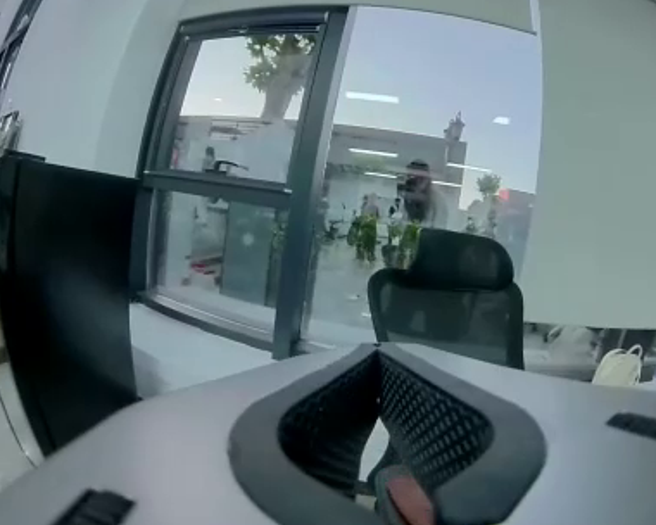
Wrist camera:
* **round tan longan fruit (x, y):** no round tan longan fruit in view
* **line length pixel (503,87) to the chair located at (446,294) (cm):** 82.8
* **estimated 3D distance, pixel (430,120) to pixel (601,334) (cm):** 147.5
